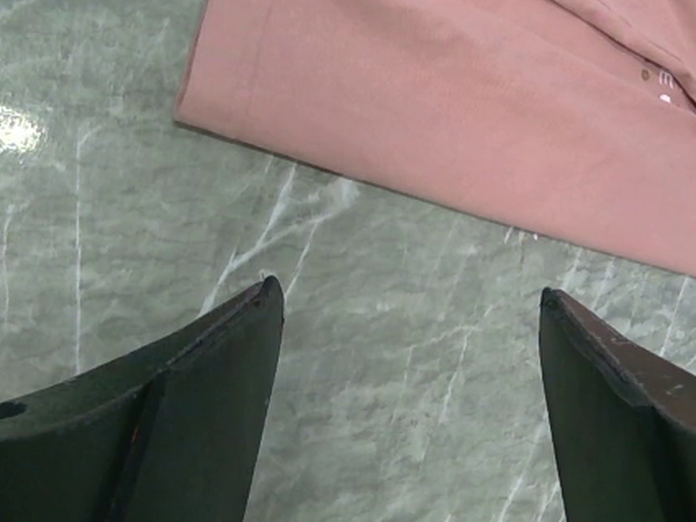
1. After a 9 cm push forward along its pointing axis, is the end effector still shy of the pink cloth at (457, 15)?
Yes
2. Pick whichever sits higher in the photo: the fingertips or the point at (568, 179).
The point at (568, 179)
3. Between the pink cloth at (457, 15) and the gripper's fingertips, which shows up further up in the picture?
The pink cloth at (457, 15)
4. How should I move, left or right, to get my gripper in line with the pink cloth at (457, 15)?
Right
